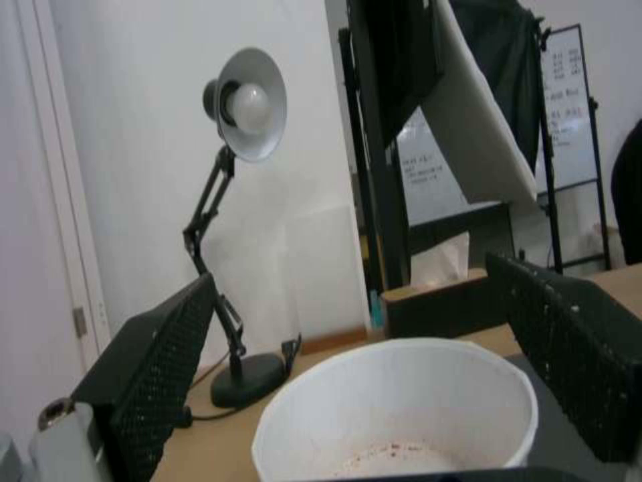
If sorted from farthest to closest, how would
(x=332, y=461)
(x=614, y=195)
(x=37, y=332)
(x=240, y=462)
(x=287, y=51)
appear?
(x=614, y=195) > (x=287, y=51) > (x=37, y=332) > (x=240, y=462) > (x=332, y=461)

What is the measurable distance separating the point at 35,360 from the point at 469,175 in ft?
4.08

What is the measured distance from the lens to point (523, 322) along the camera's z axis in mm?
107

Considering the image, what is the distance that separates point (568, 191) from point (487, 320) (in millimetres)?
2498

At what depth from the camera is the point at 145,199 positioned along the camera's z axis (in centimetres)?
83.0

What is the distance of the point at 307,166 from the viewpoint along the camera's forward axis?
78.3 cm

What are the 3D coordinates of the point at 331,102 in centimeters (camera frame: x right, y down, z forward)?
(2.5, -24.8, 77.4)

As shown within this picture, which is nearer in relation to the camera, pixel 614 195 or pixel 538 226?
pixel 614 195

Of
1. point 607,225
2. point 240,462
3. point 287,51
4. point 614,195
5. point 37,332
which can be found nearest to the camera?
point 240,462

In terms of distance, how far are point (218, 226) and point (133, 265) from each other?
0.25 metres

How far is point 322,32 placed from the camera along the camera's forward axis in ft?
2.54

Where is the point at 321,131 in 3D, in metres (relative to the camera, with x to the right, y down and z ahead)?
(0.002, -0.196, 0.777)

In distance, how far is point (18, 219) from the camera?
604 mm

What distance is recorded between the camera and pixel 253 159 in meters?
0.52

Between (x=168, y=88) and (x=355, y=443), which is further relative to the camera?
(x=168, y=88)

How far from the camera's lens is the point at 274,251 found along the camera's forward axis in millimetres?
804

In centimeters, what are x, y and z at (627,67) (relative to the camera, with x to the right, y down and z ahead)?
(223.7, -95.0, 236.9)

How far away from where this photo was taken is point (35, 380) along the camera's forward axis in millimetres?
595

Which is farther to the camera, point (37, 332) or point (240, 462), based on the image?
point (37, 332)

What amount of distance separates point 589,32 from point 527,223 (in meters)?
1.10

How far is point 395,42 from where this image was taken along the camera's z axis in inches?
33.57

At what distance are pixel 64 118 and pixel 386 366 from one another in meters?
0.77

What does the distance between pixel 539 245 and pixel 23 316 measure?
119.73 inches
